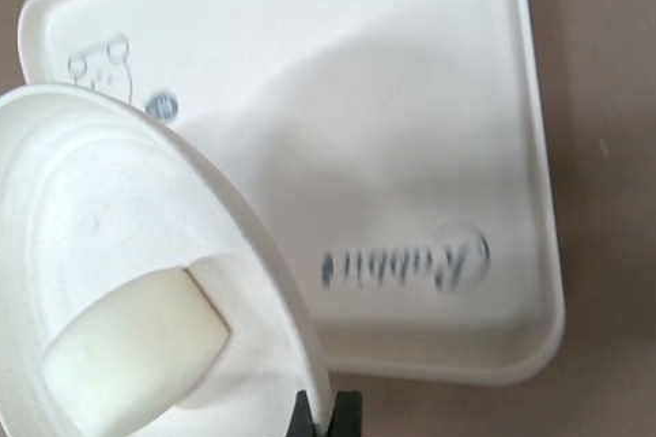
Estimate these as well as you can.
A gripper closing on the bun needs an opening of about 1.8 inches.
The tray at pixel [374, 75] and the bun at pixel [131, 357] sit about 5.7 inches from each other.
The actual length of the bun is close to 2.5 inches.
